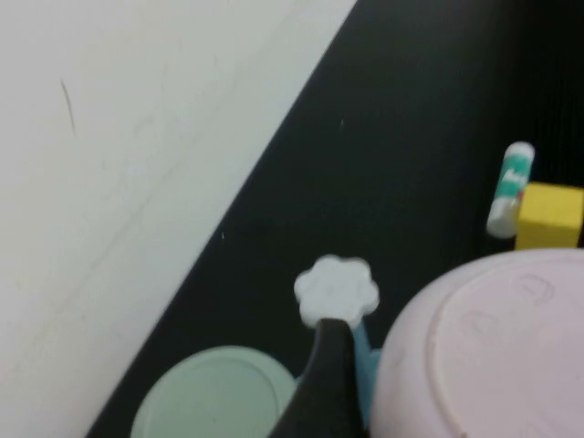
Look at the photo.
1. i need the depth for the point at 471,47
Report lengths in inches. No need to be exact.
Close to 27 inches.
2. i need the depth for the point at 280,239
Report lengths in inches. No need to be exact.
Close to 20 inches.
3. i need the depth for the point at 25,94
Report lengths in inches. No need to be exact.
Close to 12 inches.
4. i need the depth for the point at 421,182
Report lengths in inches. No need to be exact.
Close to 20 inches.
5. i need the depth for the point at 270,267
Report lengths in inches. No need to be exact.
Close to 19 inches.
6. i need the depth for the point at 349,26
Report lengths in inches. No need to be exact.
Close to 32 inches.
